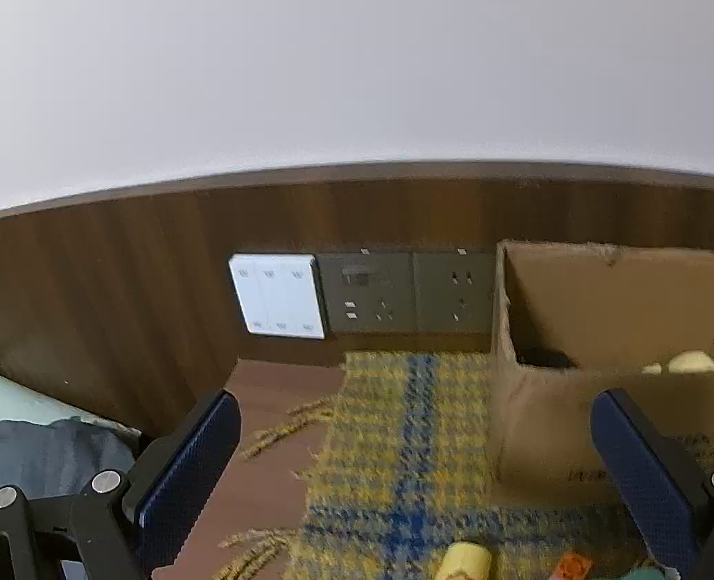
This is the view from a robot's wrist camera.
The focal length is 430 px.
<question>The spot at 710,271 and the spot at 213,186: which is further from the camera?
[A] the spot at 710,271 [B] the spot at 213,186</question>
<answer>[B]</answer>
<question>How far into the scene is the spot at 348,226, counting from the camera?
[A] 18.3 cm [B] 36.3 cm</question>
<answer>[B]</answer>
<question>Give the 3D distance separating the spot at 620,547 and the spot at 412,71.
[A] 40.8 cm [B] 72.1 cm</question>
<answer>[A]</answer>
<question>what is distance of the spot at 253,276 to the camera
[A] 16.2 cm [B] 39.9 cm [C] 10.3 cm [D] 25.4 cm</question>
<answer>[B]</answer>
<question>Please report the distance between the lens and the spot at 412,71.
[A] 61.4 cm [B] 31.8 cm</question>
<answer>[B]</answer>
<question>Are the camera and the spot at 371,53 separated by more than 14 cm?
[A] No [B] Yes</question>
<answer>[B]</answer>
